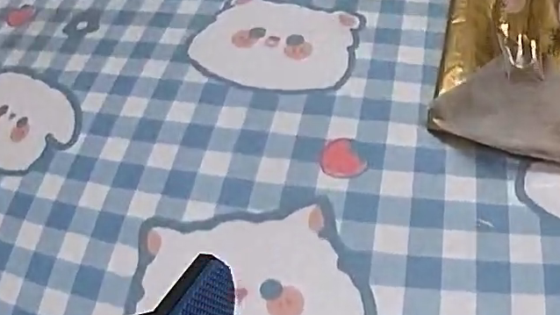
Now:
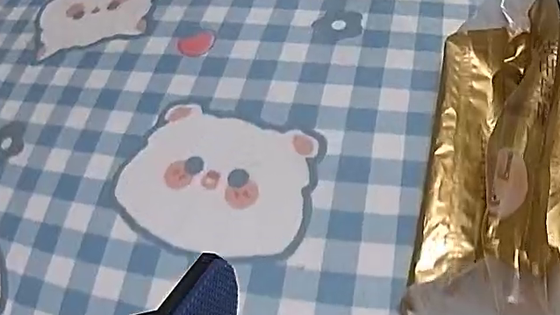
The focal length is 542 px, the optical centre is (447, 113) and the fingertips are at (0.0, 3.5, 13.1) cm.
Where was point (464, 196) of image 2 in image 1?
[475, 50]
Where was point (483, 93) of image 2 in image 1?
out of view
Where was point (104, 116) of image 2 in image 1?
[175, 3]
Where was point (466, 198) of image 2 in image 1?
[476, 52]
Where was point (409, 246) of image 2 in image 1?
[432, 85]
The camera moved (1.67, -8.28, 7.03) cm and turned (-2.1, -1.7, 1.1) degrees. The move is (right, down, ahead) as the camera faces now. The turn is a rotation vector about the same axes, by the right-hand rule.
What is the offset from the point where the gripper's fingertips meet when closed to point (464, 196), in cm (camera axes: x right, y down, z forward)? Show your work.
In image 1: (475, 50)
Lens distortion: small
Without the rotation = (475, 50) rotated by (2.1, 1.7, -1.1) degrees = (490, 29)
Parallax in y = 29 - 196 = -167 px
Pixels from centre = 29 - 113 = -84 px
Depth = (focal length · move down - pixels from centre · move ahead) / parallax = (542 · (-8.28) - (-84) · 7.03) / (-167) = (-4487.76 - (-590.52)) / (-167) = -3897.24 / (-167) = 23.3 cm
Right of the camera = (x - centre x) · depth / focal length = (464 - 447) · 23.3 / 542 = 0.7 cm
Down from the camera = (y - centre y) · depth / focal length = (196 - 113) · 23.3 / 542 = 3.6 cm
Offset = (right, down, depth) - fingertips = (0.7, 3.6, 23.3) - (0.0, 3.5, 13.1) = (0.7, 0.1, 10.2) cm
Between the fingers? no
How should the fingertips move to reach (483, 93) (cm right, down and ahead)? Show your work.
In image 1: out of view, so can't triangulate
Estimated depth ≈ 26.1 cm
Right of the camera = (x - centre x) · depth / focal length = (483 - 447) · 26.1 / 542 = 1.7 cm
Down from the camera = (y - centre y) · depth / focal length = (93 - 113) · 26.1 / 542 = -1.0 cm
Offset = (right, down, depth) - fingertips = (1.7, -1.0, 26.1) - (0.0, 3.5, 13.1) = (1.7, -4.5, 13.0) cm
Between the fingers? no
